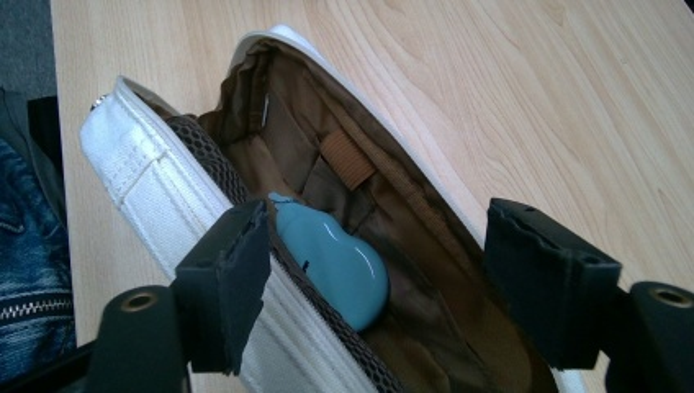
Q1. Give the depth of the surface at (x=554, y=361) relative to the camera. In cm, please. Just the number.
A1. 7.1

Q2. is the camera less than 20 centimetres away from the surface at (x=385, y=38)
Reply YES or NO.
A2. NO

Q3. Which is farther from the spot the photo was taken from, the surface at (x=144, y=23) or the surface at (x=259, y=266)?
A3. surface at (x=144, y=23)

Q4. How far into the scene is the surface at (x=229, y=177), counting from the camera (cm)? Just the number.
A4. 15.0

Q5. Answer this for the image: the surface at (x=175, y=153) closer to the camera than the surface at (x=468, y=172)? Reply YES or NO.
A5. YES

